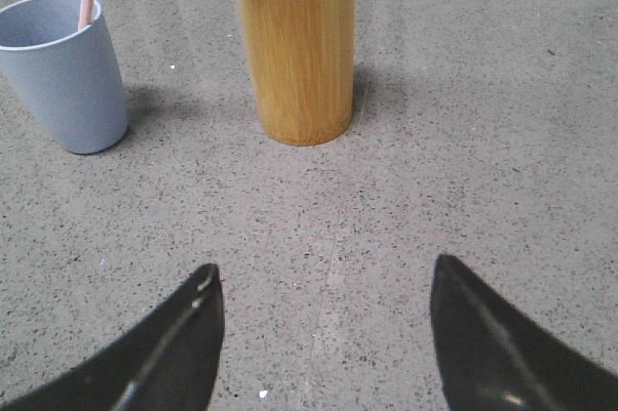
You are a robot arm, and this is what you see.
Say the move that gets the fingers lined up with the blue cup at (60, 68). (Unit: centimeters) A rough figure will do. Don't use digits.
left: eighteen centimetres, up: one centimetre
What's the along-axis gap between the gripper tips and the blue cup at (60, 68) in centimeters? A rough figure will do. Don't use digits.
twenty-three centimetres
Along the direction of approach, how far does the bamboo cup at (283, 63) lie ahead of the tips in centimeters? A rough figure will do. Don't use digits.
twenty-four centimetres
